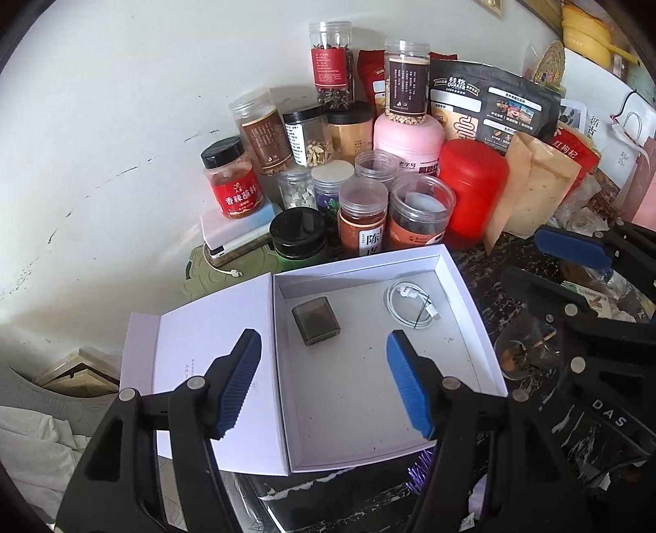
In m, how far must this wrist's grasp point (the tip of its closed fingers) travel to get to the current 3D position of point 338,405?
0.173

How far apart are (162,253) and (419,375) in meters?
0.452

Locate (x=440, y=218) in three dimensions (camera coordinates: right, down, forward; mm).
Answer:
(138, -56, 278)

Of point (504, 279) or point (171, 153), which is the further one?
point (171, 153)

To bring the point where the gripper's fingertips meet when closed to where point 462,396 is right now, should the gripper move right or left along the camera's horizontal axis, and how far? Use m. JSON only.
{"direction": "right", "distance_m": 0.044}

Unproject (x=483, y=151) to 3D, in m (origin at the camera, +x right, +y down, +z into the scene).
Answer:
(0.218, -0.157, 0.273)

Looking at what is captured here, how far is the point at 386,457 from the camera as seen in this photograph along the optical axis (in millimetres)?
182

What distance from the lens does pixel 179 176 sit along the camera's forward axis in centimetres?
31.8

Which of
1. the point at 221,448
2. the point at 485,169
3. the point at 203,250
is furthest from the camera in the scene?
the point at 203,250

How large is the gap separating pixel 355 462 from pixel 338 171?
1.111 feet

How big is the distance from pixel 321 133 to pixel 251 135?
0.311 ft

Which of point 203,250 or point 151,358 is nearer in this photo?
point 151,358

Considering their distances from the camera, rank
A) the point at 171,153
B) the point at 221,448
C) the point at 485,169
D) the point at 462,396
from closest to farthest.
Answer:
1. the point at 462,396
2. the point at 221,448
3. the point at 485,169
4. the point at 171,153

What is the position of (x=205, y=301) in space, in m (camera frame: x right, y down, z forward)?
(-0.164, 0.051, 0.315)

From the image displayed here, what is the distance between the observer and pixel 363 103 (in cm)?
33.4

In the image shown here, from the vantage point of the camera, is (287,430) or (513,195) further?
(513,195)

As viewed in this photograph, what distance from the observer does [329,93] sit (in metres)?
0.302

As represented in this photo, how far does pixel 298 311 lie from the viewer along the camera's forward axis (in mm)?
287

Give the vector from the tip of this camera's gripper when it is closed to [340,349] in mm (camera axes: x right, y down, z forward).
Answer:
(18, 67, 161)

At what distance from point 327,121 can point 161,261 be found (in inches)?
14.58

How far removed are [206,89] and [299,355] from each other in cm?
36.9

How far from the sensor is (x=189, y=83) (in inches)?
9.09

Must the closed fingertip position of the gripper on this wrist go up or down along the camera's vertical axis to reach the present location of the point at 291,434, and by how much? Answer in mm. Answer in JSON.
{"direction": "down", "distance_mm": 132}

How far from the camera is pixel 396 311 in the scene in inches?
12.31

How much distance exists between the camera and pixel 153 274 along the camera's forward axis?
401mm

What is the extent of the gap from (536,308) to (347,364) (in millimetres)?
223

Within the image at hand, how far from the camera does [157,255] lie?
38.2cm
